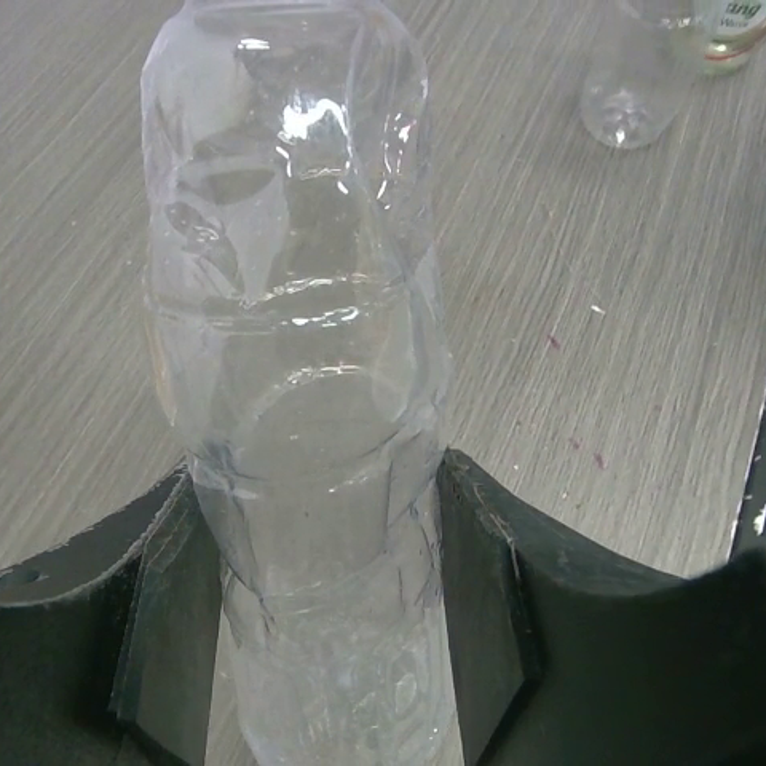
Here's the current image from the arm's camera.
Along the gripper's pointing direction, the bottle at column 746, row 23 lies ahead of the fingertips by 35.2 cm.
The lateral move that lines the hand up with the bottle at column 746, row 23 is 26.3 cm right.
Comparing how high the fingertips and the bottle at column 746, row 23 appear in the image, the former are lower.
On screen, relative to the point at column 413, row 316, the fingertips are lower.
